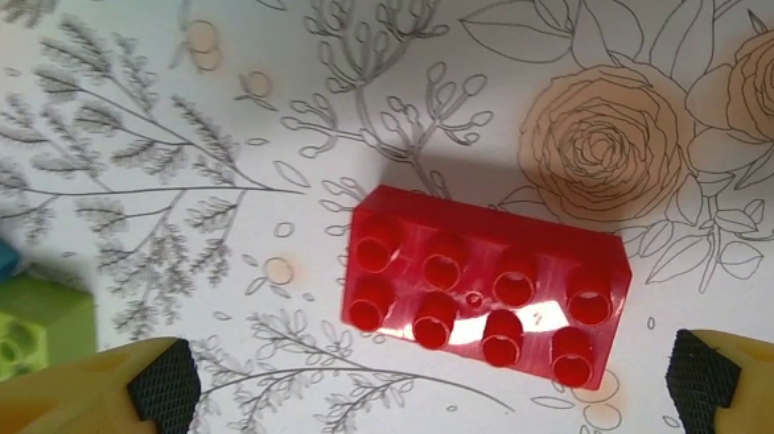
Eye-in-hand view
To put a marker next to the red lego at (499, 288) on the side farthest from the lime green brick at (48, 323), should it go on the right or left of the red lego at (499, 288) in the photo?
Answer:
Right
Would the lime green brick at (48, 323) survive a crop that discards everything to the left of the gripper?
Answer:
No
